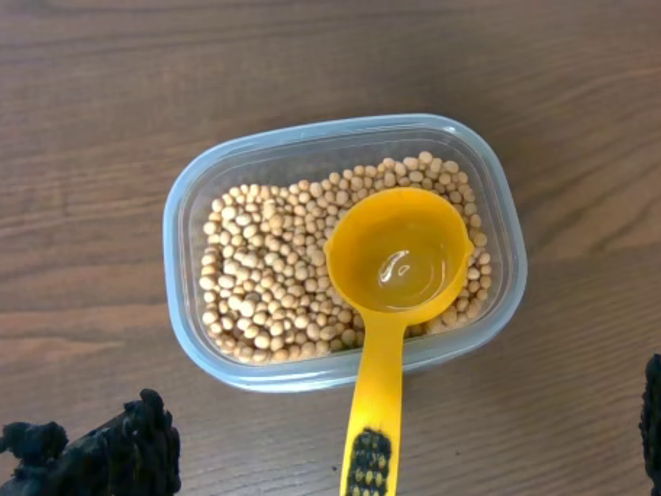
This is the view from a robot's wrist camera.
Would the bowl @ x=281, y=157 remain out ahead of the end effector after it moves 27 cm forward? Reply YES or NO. NO
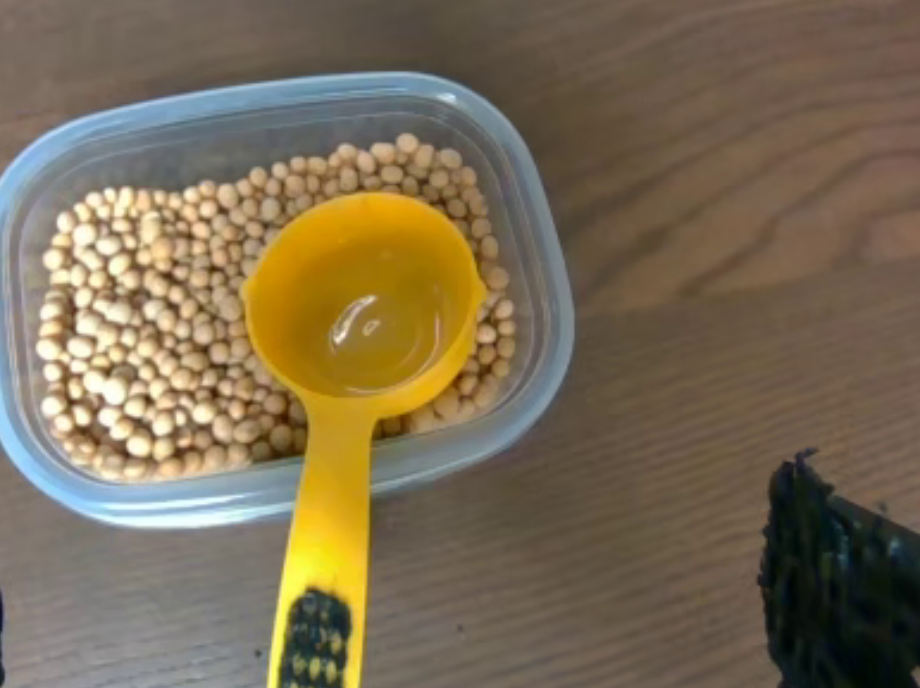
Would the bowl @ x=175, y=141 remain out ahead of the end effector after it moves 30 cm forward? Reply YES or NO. NO
